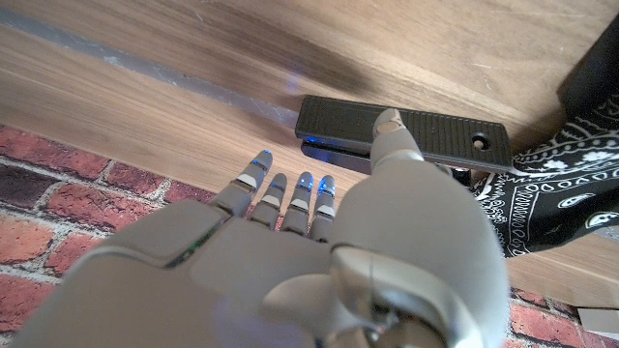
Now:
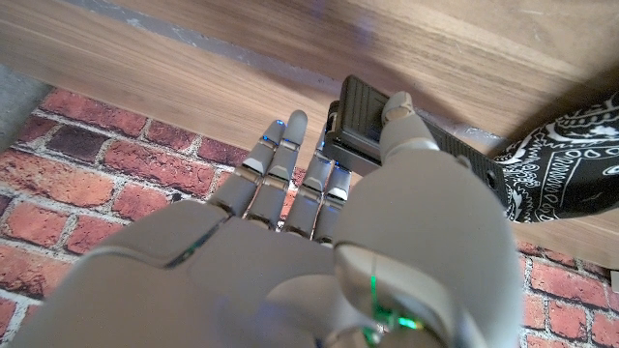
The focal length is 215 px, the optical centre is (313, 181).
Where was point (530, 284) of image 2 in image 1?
[512, 328]
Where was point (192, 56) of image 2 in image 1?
[171, 95]
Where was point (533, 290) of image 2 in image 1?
[515, 335]
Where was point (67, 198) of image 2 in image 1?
out of view
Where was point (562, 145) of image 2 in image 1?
[522, 179]
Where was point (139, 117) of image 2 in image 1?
[101, 159]
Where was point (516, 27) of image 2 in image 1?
[472, 77]
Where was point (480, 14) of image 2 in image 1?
[441, 66]
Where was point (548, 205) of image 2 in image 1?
[518, 240]
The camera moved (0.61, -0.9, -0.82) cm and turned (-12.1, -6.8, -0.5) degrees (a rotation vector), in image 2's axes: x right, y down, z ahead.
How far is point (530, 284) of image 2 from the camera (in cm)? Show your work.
Match in image 1: (512, 328)
Lens distortion: small, but non-square pixels can throw off triangulation
Depth ≈ 45.8 cm
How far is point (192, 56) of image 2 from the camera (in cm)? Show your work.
Match in image 1: (171, 95)
Lens distortion: small, but non-square pixels can throw off triangulation
Depth ≈ 21.8 cm
